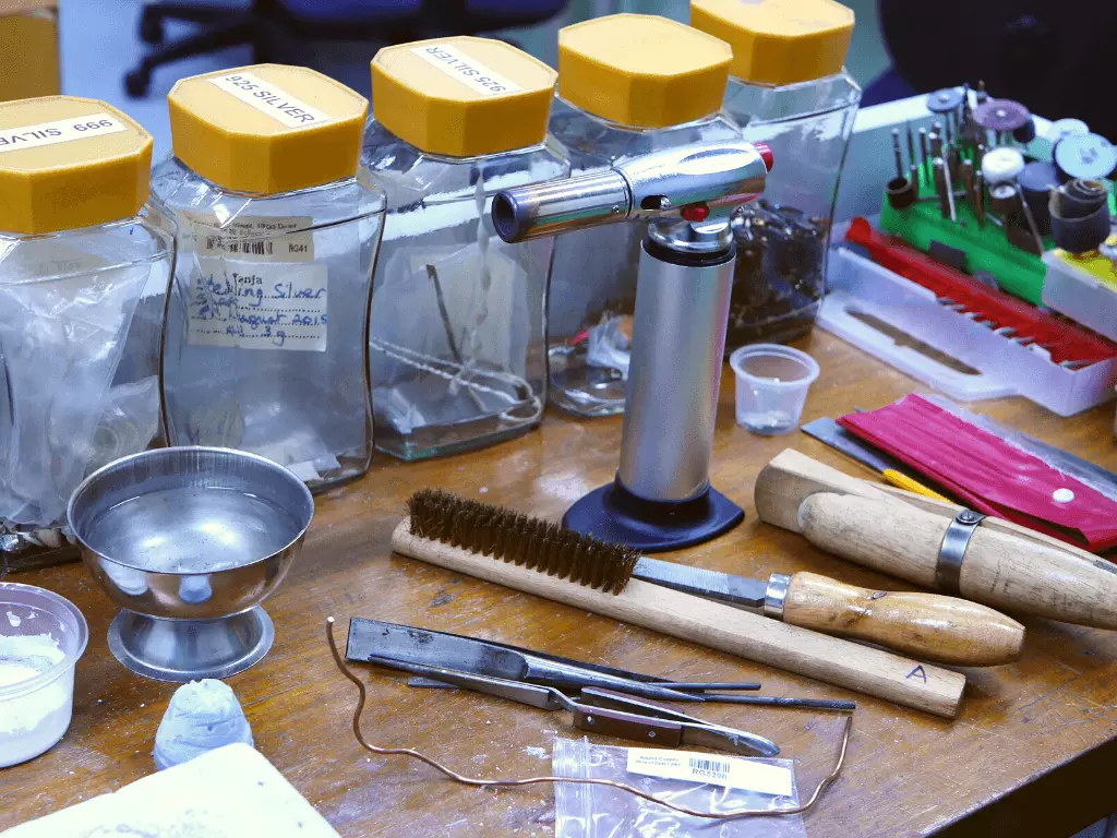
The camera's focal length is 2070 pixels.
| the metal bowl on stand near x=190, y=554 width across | 9 centimetres |
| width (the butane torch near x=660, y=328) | 10 centimetres |
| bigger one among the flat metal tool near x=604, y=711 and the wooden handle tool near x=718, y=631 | the wooden handle tool |
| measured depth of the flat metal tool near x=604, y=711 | 78 centimetres |
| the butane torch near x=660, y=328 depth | 86 centimetres |
